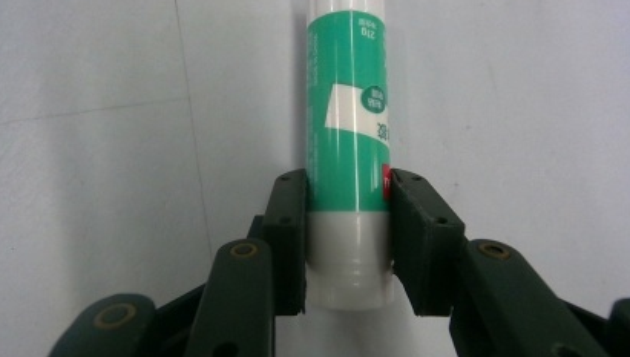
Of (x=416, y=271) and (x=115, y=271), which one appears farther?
(x=115, y=271)

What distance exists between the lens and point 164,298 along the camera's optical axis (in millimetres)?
107

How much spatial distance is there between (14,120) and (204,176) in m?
0.06

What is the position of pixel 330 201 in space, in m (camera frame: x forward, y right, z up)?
(0.081, 0.004, -0.006)

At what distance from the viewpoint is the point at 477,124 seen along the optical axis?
0.398ft

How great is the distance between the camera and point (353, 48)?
3.34 inches

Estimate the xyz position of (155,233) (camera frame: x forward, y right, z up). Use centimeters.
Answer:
(10.9, -5.2, -1.8)

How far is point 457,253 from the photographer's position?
2.74 inches

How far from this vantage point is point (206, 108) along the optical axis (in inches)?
4.45

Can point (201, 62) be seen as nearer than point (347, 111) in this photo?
No

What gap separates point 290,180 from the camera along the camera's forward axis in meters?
0.09

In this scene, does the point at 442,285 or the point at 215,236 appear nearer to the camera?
the point at 442,285

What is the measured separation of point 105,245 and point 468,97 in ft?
0.44

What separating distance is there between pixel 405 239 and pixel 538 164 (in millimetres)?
79

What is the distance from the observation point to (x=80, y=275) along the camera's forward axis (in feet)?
0.35

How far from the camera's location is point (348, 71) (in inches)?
3.29

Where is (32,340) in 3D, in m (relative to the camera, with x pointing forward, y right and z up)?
(0.103, -0.087, -0.050)

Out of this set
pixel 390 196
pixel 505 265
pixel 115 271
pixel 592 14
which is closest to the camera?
pixel 505 265

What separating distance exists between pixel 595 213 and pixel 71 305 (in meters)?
0.18

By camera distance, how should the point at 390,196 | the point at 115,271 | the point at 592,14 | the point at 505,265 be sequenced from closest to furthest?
the point at 505,265
the point at 390,196
the point at 115,271
the point at 592,14

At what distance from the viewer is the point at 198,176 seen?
0.11 metres

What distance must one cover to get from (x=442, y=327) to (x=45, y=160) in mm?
144

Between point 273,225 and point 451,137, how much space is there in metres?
0.08
